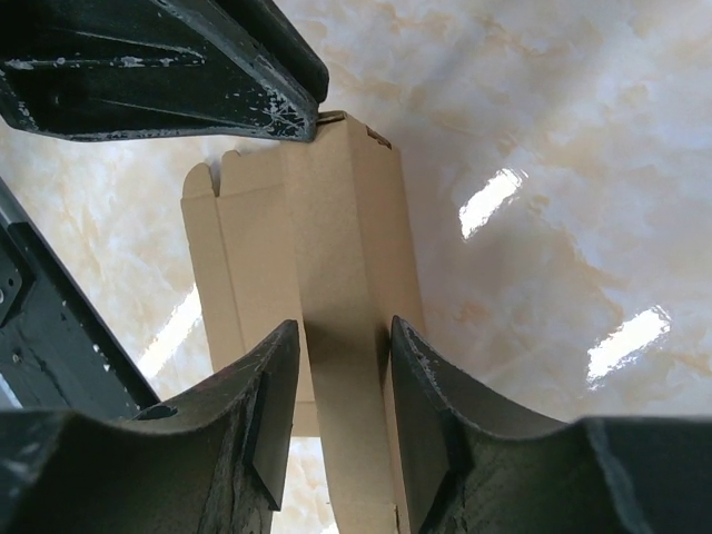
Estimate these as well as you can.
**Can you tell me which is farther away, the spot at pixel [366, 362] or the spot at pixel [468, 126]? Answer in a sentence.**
The spot at pixel [468, 126] sits farther back.

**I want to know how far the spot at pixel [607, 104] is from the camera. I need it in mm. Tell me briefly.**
Approximately 171 mm.

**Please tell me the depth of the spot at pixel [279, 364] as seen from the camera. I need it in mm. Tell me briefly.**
111 mm.

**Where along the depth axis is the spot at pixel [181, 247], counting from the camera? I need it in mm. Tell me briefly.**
About 274 mm.

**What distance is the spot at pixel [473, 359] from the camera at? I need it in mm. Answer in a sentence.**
Its depth is about 208 mm.

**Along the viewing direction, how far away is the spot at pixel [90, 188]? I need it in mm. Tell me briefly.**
Close to 301 mm.

